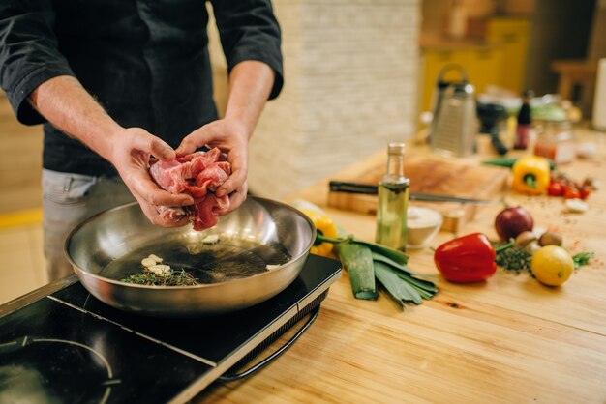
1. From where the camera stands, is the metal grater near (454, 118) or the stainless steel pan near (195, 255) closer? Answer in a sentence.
Between the metal grater near (454, 118) and the stainless steel pan near (195, 255), the lens is nearest to the stainless steel pan.
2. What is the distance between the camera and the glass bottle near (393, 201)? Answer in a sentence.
The distance from the camera to the glass bottle near (393, 201) is 4.0 feet.
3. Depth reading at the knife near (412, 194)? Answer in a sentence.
From the viewpoint of this photo, the knife near (412, 194) is 4.8 feet away.
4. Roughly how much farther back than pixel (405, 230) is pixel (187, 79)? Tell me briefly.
The extra depth of pixel (187, 79) over pixel (405, 230) is 0.6 feet.
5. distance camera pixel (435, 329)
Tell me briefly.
The camera sees pixel (435, 329) at a depth of 3.5 feet.
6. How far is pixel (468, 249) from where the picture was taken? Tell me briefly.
The distance from the camera to pixel (468, 249) is 3.8 feet.
